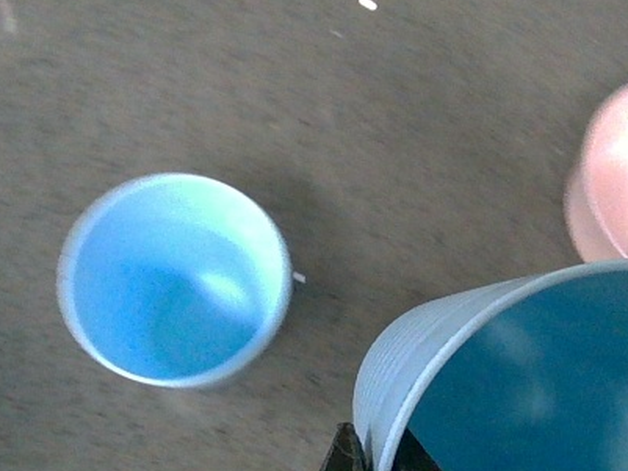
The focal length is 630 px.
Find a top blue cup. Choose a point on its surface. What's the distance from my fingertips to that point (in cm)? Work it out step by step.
Where the fingertips would meet: at (368, 440), depth ≈ 10.0 cm
Top blue cup: at (174, 268), depth ≈ 27.3 cm
Ahead = object depth − fingertip depth = 27.3 − 10.0 = 17.3 cm
Right of the fingertips ≈ -7.2 cm
Down from the fingertips ≈ -3.6 cm
Straight-line distance = √(ahead² + right² + down²) = √(17.3² + (-7.2)² + (-3.6)²) = 19.1 cm
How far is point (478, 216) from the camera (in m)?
0.322
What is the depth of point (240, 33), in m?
0.342
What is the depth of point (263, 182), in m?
0.315
